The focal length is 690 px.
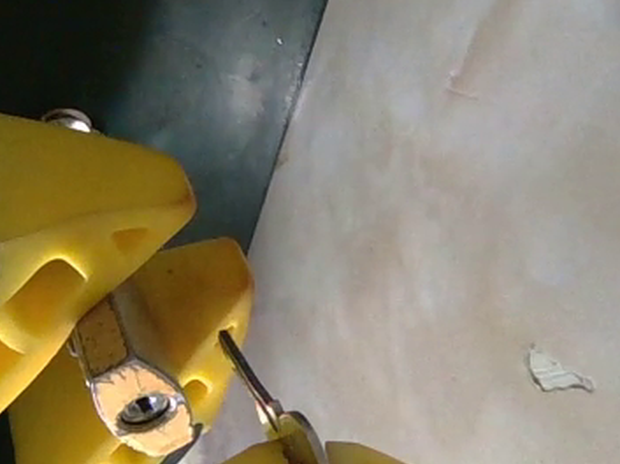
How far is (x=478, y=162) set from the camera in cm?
10.4

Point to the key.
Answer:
(257, 387)

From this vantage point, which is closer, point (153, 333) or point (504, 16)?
point (504, 16)

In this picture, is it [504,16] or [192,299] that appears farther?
[192,299]

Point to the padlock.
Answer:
(129, 387)

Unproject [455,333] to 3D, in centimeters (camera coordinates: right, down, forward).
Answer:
(2.4, 1.7, 11.5)

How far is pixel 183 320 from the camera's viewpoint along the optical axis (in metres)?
0.134

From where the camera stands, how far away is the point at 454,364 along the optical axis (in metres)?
0.116

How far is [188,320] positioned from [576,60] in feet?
0.277

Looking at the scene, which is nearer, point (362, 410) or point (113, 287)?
point (113, 287)

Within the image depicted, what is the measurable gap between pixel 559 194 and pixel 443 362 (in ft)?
0.139

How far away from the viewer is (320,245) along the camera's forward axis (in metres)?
0.168

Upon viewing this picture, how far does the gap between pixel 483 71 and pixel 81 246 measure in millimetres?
64

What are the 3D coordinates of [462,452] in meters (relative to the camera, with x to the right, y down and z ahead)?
(0.026, 0.037, 0.117)

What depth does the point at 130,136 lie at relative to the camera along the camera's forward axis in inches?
6.68

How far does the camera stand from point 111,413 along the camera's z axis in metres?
0.108

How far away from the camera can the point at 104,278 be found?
108 millimetres

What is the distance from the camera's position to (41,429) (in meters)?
0.132

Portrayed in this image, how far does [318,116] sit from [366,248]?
36 mm
